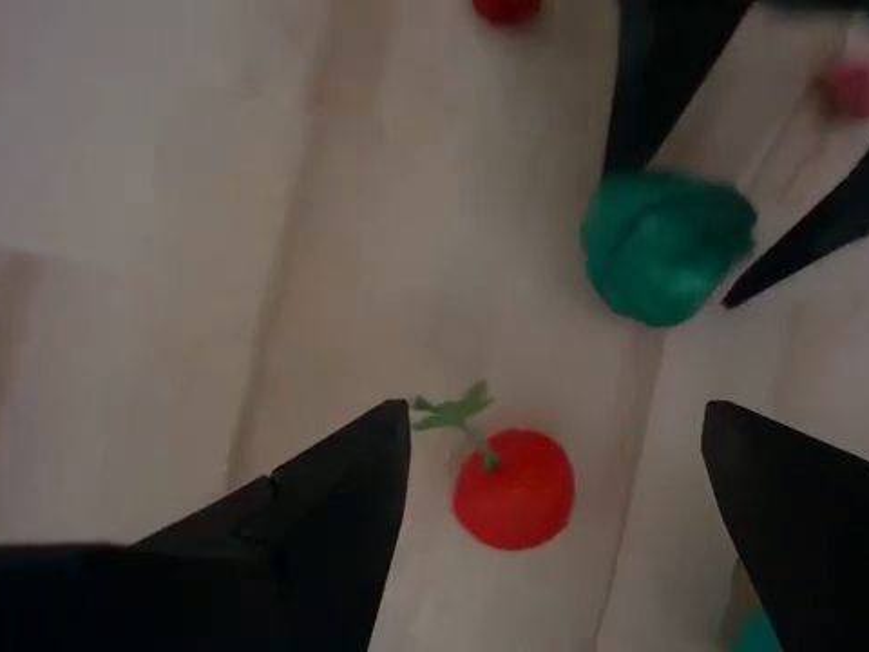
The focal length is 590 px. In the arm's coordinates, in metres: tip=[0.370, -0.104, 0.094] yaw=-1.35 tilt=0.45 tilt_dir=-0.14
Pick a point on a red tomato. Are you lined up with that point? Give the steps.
Red tomato: pixel (515, 486)
Going straight down, the gripper lands at: (489, 405)
Gap right in the picture ≈ 0.004 m
Gap up in the picture ≈ -0.022 m
Picture right, in the arm's axes = (cos(yaw), sin(yaw)) = (cos(-1.35), sin(-1.35)) = (0.219, -0.976)
Picture up, in the arm's axes = (-sin(yaw), cos(yaw)) = (0.976, 0.219)
Move = gap right × picture right + gap up × picture up = 0.004 × (0.219, -0.976) + (-0.022) × (0.976, 0.219) = (-0.021, -0.009) m
New position = tip + move = (0.370, -0.104) + (-0.021, -0.009) = (0.349, -0.113) m
Length of the move = √((-0.021)² + (-0.009)²) = 0.023 m
Lined up (within 0.02 m)? 0.023 ≥ 0.02, so no
